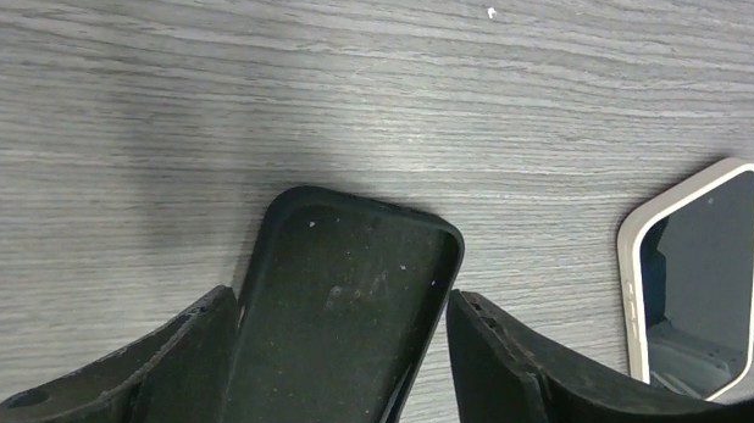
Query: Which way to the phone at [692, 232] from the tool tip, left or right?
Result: right
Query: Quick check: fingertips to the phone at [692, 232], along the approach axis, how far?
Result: 3 in
